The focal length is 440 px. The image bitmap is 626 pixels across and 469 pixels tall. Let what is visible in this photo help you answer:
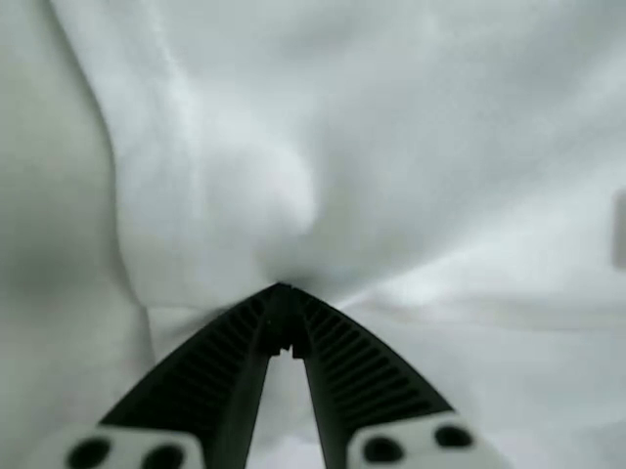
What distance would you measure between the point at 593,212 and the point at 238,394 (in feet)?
0.393

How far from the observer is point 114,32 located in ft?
0.355

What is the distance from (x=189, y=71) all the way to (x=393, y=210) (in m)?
0.070

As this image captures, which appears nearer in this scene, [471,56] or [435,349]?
[471,56]

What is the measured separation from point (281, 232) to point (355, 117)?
41mm

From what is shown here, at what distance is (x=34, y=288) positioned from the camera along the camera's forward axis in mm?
120

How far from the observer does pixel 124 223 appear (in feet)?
0.407

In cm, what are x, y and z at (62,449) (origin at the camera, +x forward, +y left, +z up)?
(8.0, 4.5, -3.9)

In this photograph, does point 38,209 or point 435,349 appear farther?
point 435,349

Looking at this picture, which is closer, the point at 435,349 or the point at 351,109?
the point at 351,109

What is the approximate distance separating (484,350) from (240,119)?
0.389ft

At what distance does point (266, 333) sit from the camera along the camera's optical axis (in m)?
0.127

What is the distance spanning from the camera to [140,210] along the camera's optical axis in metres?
0.127

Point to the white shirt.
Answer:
(294, 176)

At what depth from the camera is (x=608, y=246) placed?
0.469ft

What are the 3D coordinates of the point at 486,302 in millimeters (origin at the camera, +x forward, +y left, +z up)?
(153, -60, -24)

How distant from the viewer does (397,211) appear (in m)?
0.135

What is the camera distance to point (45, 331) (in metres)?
0.125
